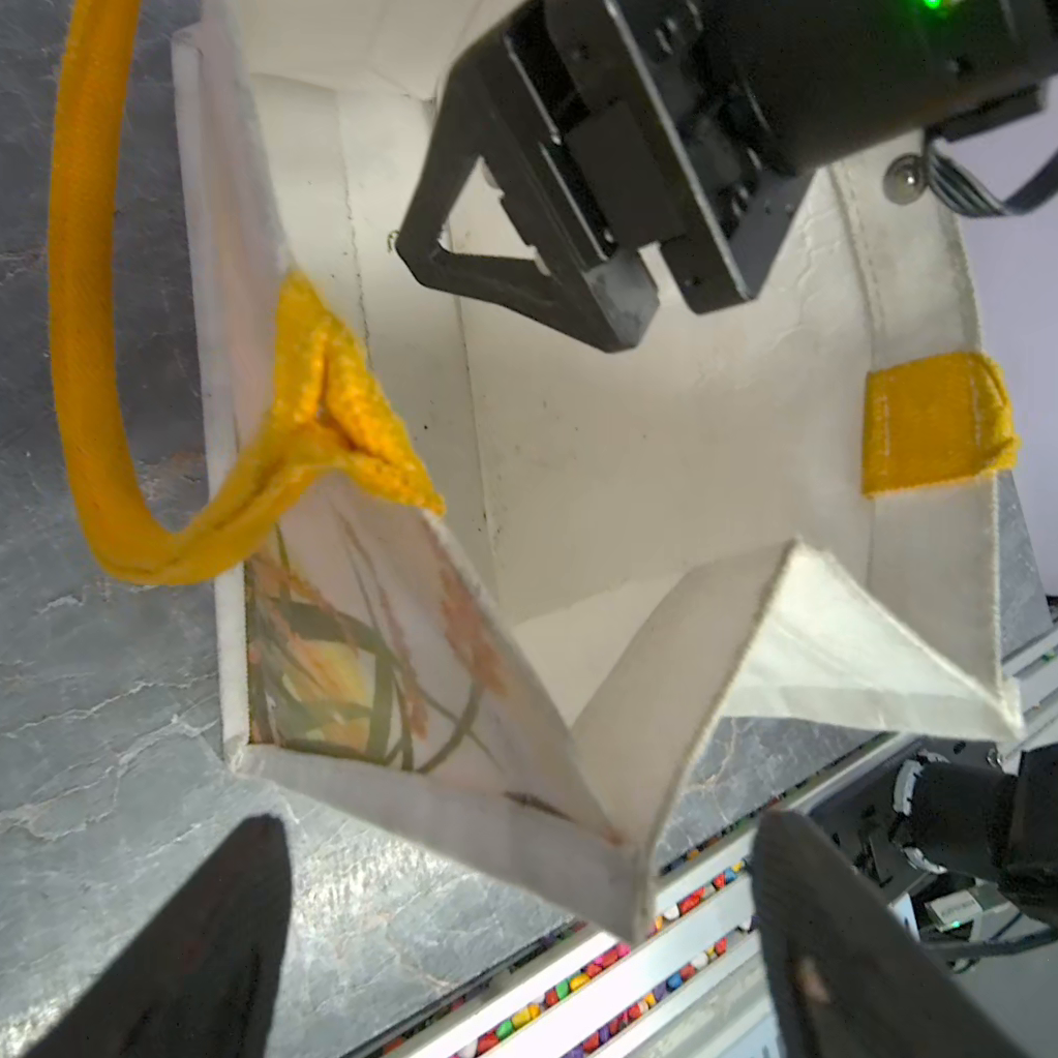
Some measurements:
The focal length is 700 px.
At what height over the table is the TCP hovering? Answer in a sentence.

The tips are 23.9 cm up.

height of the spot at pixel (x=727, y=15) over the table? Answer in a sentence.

It's 25.5 cm up.

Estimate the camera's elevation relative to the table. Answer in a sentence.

It's 33.1 cm up.

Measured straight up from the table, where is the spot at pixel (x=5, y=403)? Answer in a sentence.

Its height is 0.0 cm.

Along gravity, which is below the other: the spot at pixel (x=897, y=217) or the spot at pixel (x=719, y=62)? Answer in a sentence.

It's the spot at pixel (x=897, y=217).

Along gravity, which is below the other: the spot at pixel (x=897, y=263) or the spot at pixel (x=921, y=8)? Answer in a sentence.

The spot at pixel (x=897, y=263) is lower.

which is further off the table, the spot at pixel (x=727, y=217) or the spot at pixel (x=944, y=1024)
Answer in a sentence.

It's the spot at pixel (x=944, y=1024).

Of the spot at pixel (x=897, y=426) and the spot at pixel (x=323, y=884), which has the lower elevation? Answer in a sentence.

The spot at pixel (x=323, y=884) is lower.

